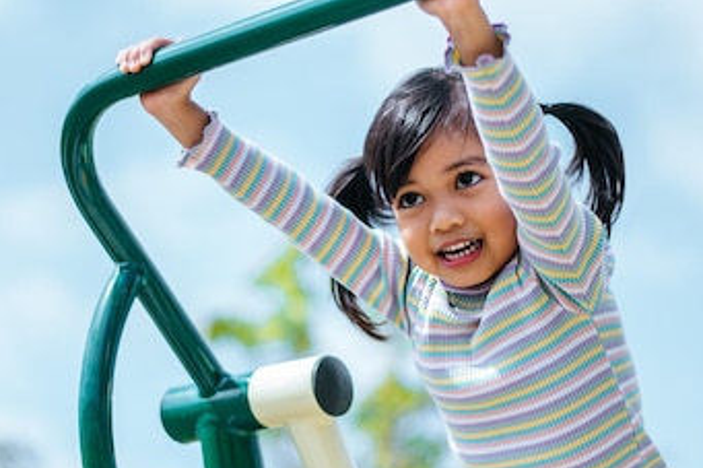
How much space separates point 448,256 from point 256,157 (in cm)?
25

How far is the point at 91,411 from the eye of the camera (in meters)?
1.59

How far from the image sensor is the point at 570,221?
1.50 meters

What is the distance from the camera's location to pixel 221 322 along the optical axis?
639 cm

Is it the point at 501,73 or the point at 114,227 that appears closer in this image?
the point at 501,73

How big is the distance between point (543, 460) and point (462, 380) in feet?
0.38

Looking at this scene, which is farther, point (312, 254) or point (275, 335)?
point (275, 335)

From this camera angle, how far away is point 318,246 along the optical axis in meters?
1.75

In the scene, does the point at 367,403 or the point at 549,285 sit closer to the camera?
the point at 549,285

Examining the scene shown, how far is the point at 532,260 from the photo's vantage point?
1.56 m

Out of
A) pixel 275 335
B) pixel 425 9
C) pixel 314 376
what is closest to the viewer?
pixel 425 9

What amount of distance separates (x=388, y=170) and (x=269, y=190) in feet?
0.47

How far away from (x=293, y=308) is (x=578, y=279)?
4.83 meters

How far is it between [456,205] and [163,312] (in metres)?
0.34

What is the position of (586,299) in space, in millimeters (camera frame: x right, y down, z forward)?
(225, 63, 1554)

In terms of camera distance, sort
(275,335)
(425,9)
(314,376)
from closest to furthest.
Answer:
(425,9) → (314,376) → (275,335)

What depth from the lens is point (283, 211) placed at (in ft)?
5.66

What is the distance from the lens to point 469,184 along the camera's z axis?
1622mm

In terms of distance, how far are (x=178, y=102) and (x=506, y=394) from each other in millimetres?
448

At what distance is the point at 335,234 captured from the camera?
1.75 meters

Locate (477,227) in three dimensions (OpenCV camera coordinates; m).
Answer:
(0.12, -0.01, 1.61)

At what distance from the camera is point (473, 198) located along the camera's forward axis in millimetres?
1609

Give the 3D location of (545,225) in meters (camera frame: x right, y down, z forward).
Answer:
(0.18, -0.01, 1.49)
